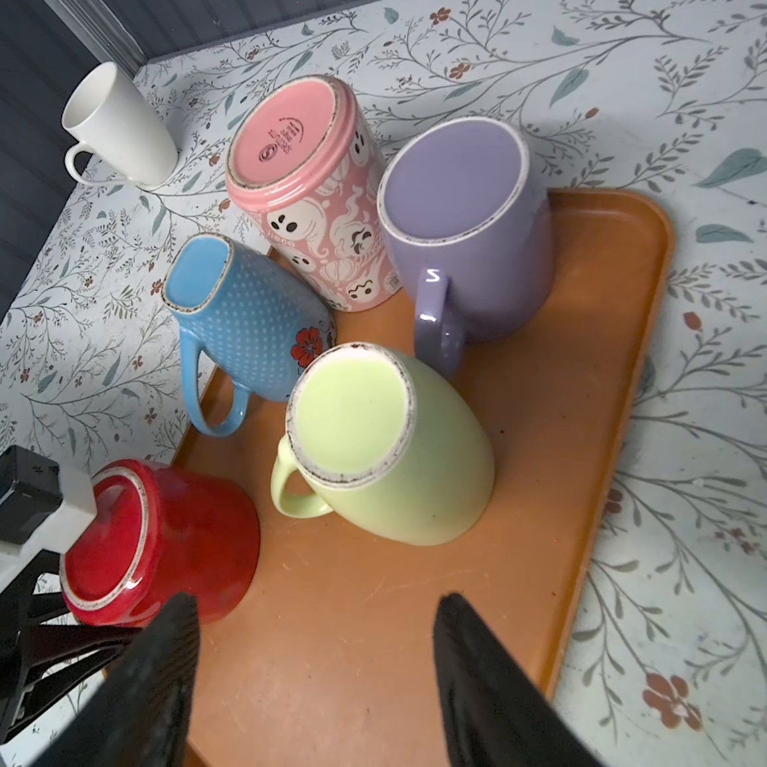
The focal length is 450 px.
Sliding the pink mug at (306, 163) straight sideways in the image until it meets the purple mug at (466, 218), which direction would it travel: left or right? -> right
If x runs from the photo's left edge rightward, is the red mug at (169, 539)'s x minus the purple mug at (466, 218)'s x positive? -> no
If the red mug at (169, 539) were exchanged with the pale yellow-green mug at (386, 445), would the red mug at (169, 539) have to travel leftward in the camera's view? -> no
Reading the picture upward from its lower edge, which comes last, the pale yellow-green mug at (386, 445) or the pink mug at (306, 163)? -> the pink mug
